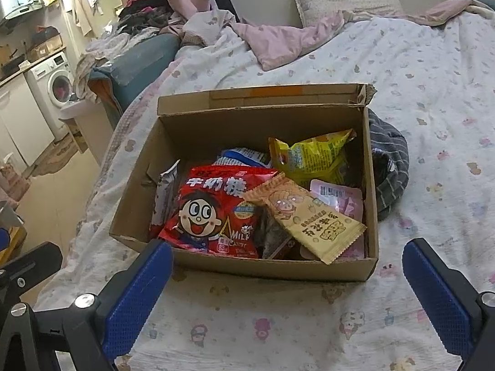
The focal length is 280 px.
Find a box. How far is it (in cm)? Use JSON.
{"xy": [193, 127], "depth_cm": 37.2}
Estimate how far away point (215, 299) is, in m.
0.279
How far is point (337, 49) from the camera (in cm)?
82.2
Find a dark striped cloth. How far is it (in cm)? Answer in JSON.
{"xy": [390, 157], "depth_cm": 34.0}
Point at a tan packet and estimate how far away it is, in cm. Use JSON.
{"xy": [322, 229], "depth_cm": 24.6}
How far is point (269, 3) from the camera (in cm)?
151.1
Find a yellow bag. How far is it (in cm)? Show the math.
Pixel: (317, 157)
Opposite edges: (272, 164), (345, 157)
Size in the image = √((345 − 272)² + (164 − 157)²) = 73 px
Real size ≈ 8.9 cm
Distance from the camera = focal length × real size / size in the image = 280 × 8.9 / 73 = 34.1 cm
